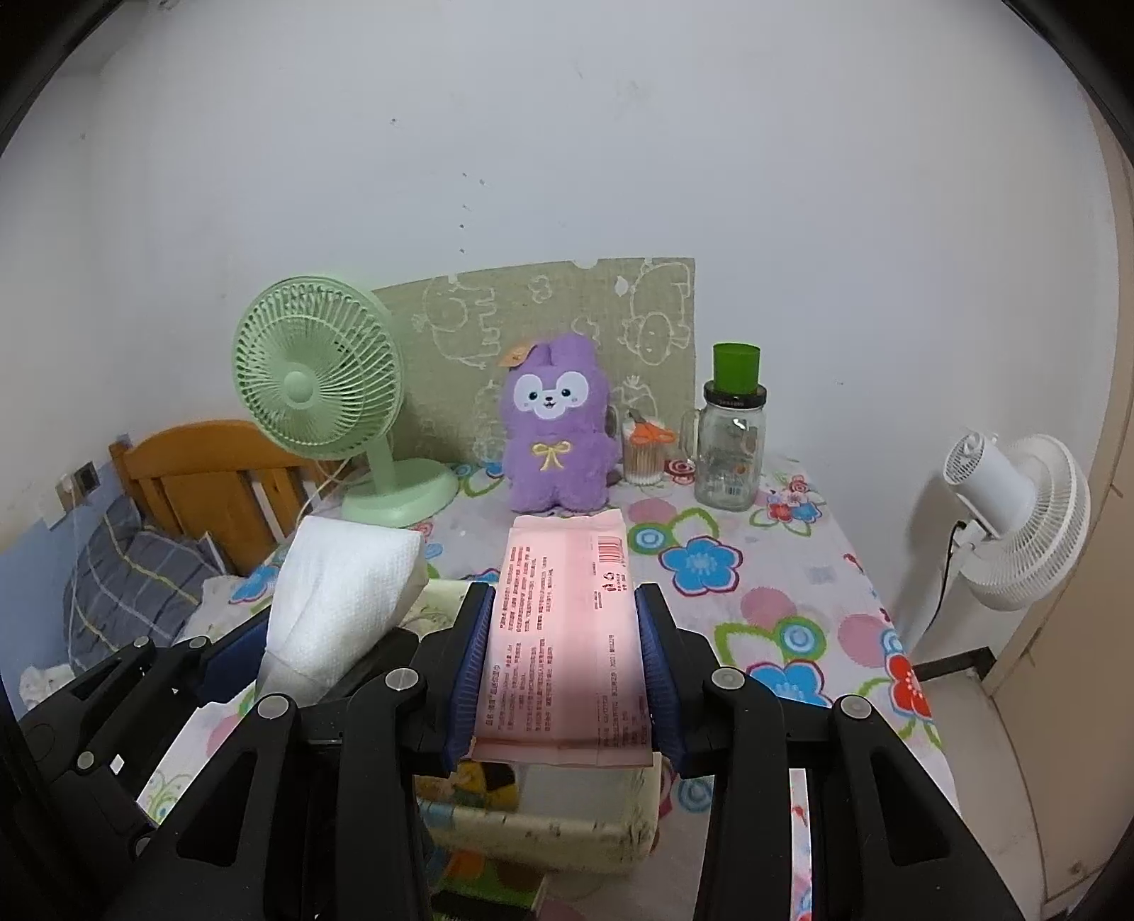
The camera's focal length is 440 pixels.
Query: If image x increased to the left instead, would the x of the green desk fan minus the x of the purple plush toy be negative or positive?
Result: positive
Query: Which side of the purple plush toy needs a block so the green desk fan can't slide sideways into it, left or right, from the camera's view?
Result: left
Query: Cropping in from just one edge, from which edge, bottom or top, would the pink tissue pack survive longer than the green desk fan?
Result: top
